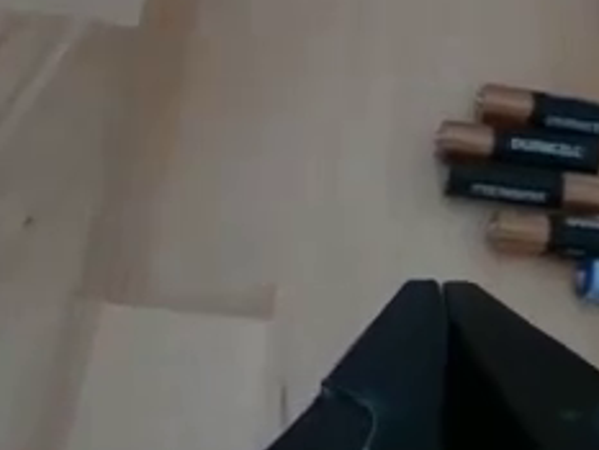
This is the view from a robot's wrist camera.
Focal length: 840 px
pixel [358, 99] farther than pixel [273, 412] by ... 1.3 in
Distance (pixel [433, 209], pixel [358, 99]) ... 1.5 in
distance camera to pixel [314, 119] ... 8.8 in
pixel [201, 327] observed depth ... 7.9 in
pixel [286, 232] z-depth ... 8.3 in
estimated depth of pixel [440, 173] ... 8.7 in
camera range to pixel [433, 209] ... 8.5 in
